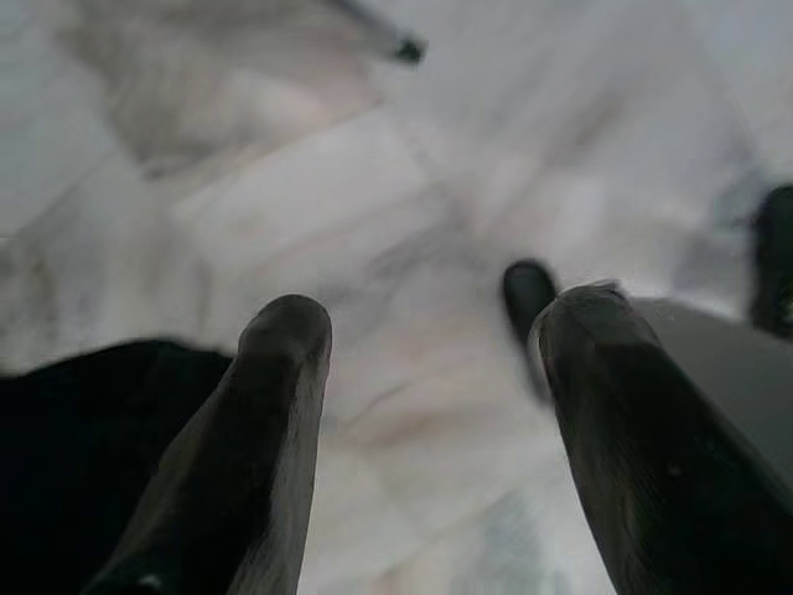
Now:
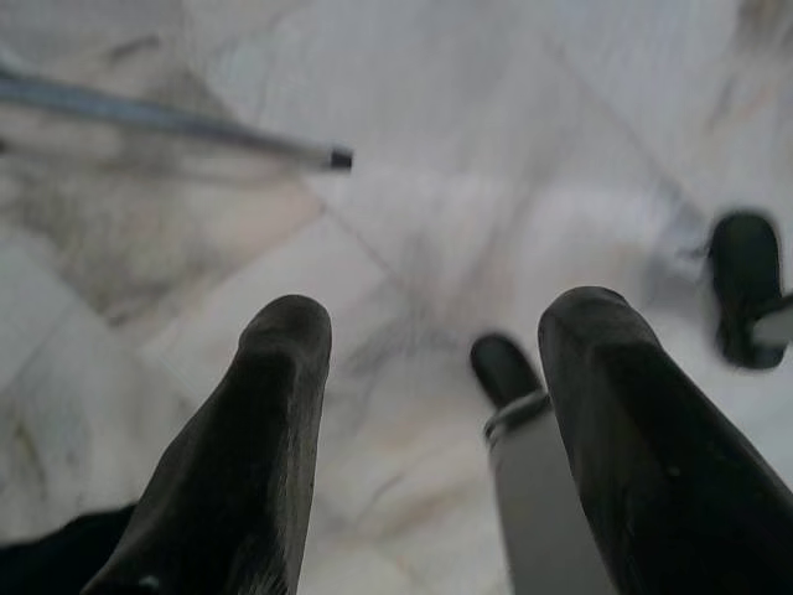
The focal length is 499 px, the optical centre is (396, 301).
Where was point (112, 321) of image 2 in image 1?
[149, 174]
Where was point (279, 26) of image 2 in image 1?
out of view
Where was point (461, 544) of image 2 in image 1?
[447, 466]
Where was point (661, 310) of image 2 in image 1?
[700, 275]
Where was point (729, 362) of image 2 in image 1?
[758, 340]
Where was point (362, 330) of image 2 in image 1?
[395, 232]
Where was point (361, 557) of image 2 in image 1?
[346, 458]
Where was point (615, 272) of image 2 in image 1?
[663, 225]
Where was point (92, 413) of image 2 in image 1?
[112, 263]
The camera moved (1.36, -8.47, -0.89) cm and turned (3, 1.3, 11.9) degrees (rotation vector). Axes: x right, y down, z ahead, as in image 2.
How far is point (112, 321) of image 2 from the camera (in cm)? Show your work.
Same point in image 1: (149, 174)
Lens distortion: small
Without the rotation = (149, 174) rotated by (-3, -1.3, -11.9) degrees = (119, 255)
Disparity in y = 255 − 321 = -66 px
Pixels from centre = 255 − 301 = -46 px
Depth = (focal length × move down − pixels from centre × move ahead) / disparity = (499 × (-8.47) − (-46) × (-0.89)) / (-66) = (-4226.53 − 40.94) / (-66) = -4267.47 / (-66) = 64.7 cm
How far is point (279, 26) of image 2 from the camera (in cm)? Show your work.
Same point in image 1: out of view, so can't triangulate
Depth ≈ 57.9 cm
